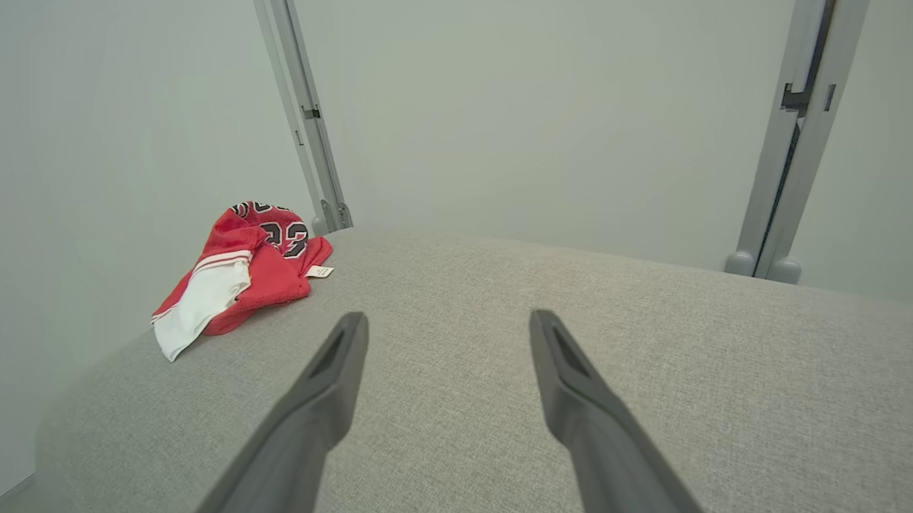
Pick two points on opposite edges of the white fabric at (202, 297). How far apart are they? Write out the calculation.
Actual size ≈ 13.2 cm
Edges: (157, 341), (244, 257)
Size in pixels = √((244 - 157)² + (341 - 257)²) = 121 px
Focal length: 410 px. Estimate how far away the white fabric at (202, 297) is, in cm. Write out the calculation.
Depth = focal length · actual size / size in pixels = 410 · 13.2 / 121 = 44.7 cm
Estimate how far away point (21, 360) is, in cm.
62.8
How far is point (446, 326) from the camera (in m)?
0.376
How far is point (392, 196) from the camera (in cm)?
107.3
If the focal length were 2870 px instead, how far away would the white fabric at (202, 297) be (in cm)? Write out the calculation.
Depth = focal length · actual size / size in pixels = 2870 · 13.2 / 121 = 313.1 cm
